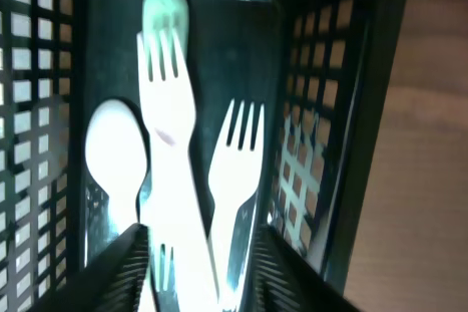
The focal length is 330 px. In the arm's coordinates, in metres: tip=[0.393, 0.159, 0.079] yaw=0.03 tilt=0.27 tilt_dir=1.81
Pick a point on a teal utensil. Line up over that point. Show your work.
Teal utensil: pixel (165, 6)
Going straight down, the gripper lands at: (209, 170)
Offset right in the picture ≈ -0.022 m
Offset up in the picture ≈ 0.083 m
Picture right, in the arm's axes = (cos(yaw), sin(yaw)) = (cos(0.03), sin(0.03)) = (1.000, 0.030)
Picture up, in the arm's axes = (-sin(yaw), cos(yaw)) = (-0.030, 1.000)
Move = offset right * picture right + offset up * picture up = -0.022 * (1.000, 0.030) + 0.083 * (-0.030, 1.000) = (-0.024, 0.082) m
New position = tip + move = (0.393, 0.159) + (-0.024, 0.082) = (0.369, 0.241) m
Length of the move = sqrt((-0.024)^2 + 0.082^2) = 0.085 m
Lined up before the move (within 0.02 m)? 0.085 >= 0.02, so no
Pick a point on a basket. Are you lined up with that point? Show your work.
Basket: pixel (14, 131)
Going straight down, the gripper lands at: (209, 170)
Offset right in the picture ≈ -0.073 m
Offset up in the picture ≈ 0.028 m
Picture right, in the arm's axes = (cos(yaw), sin(yaw)) = (cos(0.03), sin(0.03)) = (1.000, 0.030)
Picture up, in the arm's axes = (-sin(yaw), cos(yaw)) = (-0.030, 1.000)
Move = offset right * picture right + offset up * picture up = -0.073 * (1.000, 0.030) + 0.028 * (-0.030, 1.000) = (-0.074, 0.026) m
New position = tip + move = (0.393, 0.159) + (-0.074, 0.026) = (0.319, 0.185) m
Length of the move = sqrt((-0.074)^2 + 0.026^2) = 0.078 m
Lined up (within 0.02 m)? 0.078 >= 0.02, so no
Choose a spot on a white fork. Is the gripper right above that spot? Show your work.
White fork: pixel (240, 151)
Going straight down, the gripper lands at: (209, 170)
Offset right in the picture ≈ 0.016 m
Offset up in the picture ≈ 0.011 m
Picture right, in the arm's axes = (cos(yaw), sin(yaw)) = (cos(0.03), sin(0.03)) = (1.000, 0.030)
Picture up, in the arm's axes = (-sin(yaw), cos(yaw)) = (-0.030, 1.000)
Move = offset right * picture right + offset up * picture up = 0.016 * (1.000, 0.030) + 0.011 * (-0.030, 1.000) = (0.016, 0.011) m
New position = tip + move = (0.393, 0.159) + (0.016, 0.011) = (0.409, 0.170) m
Length of the move = sqrt(0.016^2 + 0.011^2) = 0.019 m
Lined up (within 0.02 m)? 0.019 < 0.02, so yes
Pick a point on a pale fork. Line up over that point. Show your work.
Pale fork: pixel (168, 151)
Going straight down, the gripper lands at: (209, 170)
Offset right in the picture ≈ -0.021 m
Offset up in the picture ≈ 0.013 m
Picture right, in the arm's axes = (cos(yaw), sin(yaw)) = (cos(0.03), sin(0.03)) = (1.000, 0.030)
Picture up, in the arm's axes = (-sin(yaw), cos(yaw)) = (-0.030, 1.000)
Move = offset right * picture right + offset up * picture up = -0.021 * (1.000, 0.030) + 0.013 * (-0.030, 1.000) = (-0.021, 0.012) m
New position = tip + move = (0.393, 0.159) + (-0.021, 0.012) = (0.372, 0.171) m
Length of the move = sqrt((-0.021)^2 + 0.012^2) = 0.024 m
Lined up before the move (within 0.02 m)? 0.024 >= 0.02, so no
